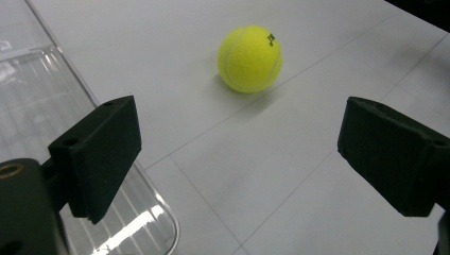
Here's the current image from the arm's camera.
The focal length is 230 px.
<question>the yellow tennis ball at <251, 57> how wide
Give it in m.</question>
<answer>0.062 m</answer>
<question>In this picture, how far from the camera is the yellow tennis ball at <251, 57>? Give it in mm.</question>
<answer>209 mm</answer>
